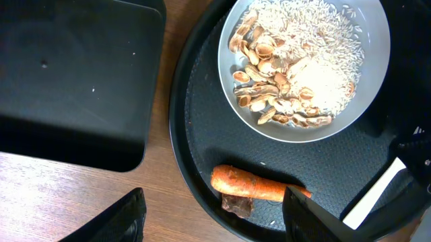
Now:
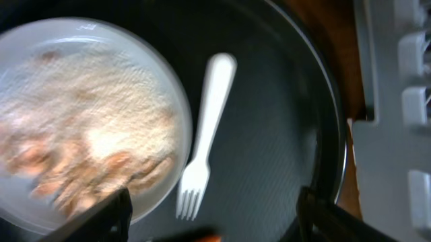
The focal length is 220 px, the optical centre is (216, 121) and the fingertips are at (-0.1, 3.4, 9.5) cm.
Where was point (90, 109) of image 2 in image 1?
[320, 47]
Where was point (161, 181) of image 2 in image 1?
[312, 128]
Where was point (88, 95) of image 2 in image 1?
[323, 38]
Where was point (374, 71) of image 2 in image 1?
out of view
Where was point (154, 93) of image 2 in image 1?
[354, 68]
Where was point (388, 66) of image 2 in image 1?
out of view
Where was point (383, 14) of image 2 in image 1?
out of view
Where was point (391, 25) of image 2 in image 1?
out of view
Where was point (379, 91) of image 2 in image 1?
out of view
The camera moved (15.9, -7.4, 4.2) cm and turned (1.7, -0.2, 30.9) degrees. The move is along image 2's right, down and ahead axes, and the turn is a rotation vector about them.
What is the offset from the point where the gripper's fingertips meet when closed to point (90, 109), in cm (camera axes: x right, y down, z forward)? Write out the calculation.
Same point in image 1: (320, 47)
Lens distortion: small
With the camera's turn undone = (320, 47) rotated by (-1.7, 0.2, -30.9) degrees = (269, 11)
Disparity in x = 269 − 90 = 179 px
Pixels from centre = 269 − 216 = 53 px
Depth = (focal length × move right − pixels from centre × move ahead) / disparity = (220 × 15.9 − 53 × 4.2) / 179 = (3498 − 222.6) / 179 = 3275.4 / 179 = 18.3 cm
Right of the camera = (x − centre x) × depth / focal length = (90 − 216) × 18.3 / 220 = -10.5 cm
Down from the camera = (y − centre y) × depth / focal length = (109 − 121) × 18.3 / 220 = -1.0 cm
Offset = (right, down, depth) − fingertips = (-10.5, -1.0, 18.3) − (-0.1, 3.4, 9.5) = (-10.4, -4.4, 8.8) cm
Between the fingers? no
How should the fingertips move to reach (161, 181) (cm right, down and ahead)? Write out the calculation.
Same point in image 1: (312, 128)
Lens distortion: small
With the camera's turn undone = (312, 128) rotated by (-1.7, 0.2, -30.9) degrees = (304, 84)
Disparity in x = 304 − 161 = 143 px
Pixels from centre = 304 − 216 = 88 px
Depth = (focal length × move right − pixels from centre × move ahead) / disparity = (220 × 15.9 − 88 × 4.2) / 143 = (3498 − 369.6) / 143 = 3128.4 / 143 = 21.9 cm
Right of the camera = (x − centre x) × depth / focal length = (161 − 216) × 21.9 / 220 = -5.5 cm
Down from the camera = (y − centre y) × depth / focal length = (181 − 121) × 21.9 / 220 = 6.0 cm
Offset = (right, down, depth) − fingertips = (-5.5, 6.0, 21.9) − (-0.1, 3.4, 9.5) = (-5.4, 2.6, 12.4) cm
Between the fingers? no
